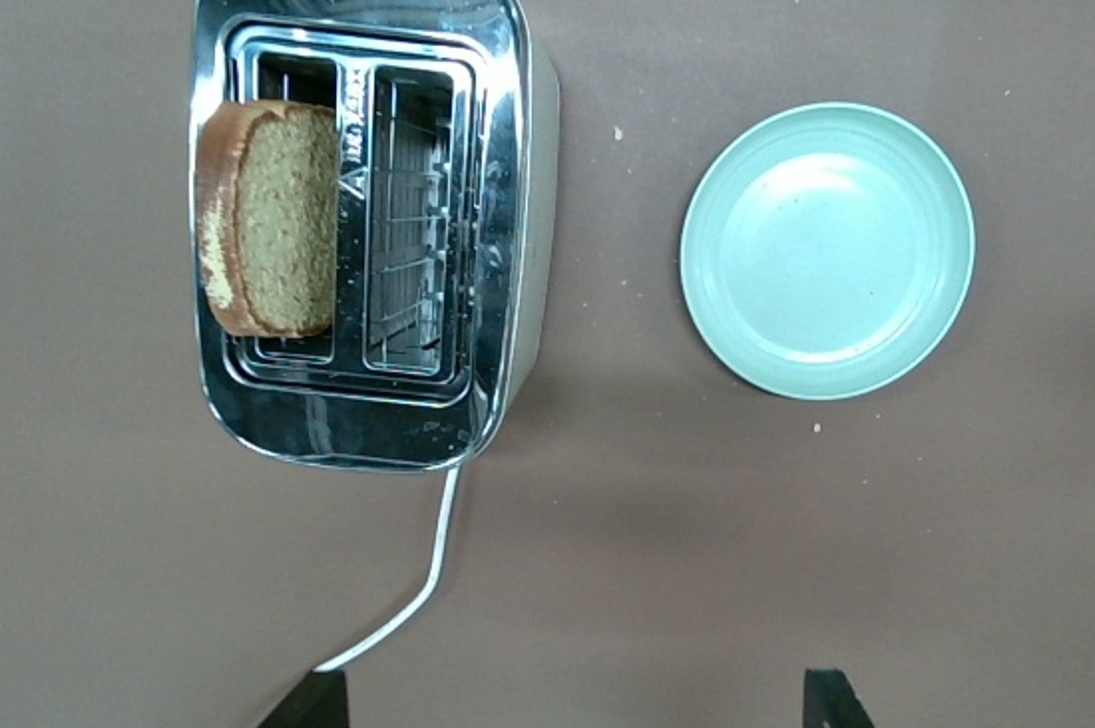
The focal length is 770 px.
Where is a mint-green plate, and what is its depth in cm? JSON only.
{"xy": [827, 265], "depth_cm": 53.7}
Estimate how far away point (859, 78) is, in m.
0.513
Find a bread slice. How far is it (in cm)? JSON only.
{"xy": [265, 152], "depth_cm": 32.1}
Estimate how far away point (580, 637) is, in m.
0.611
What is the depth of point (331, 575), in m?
0.597
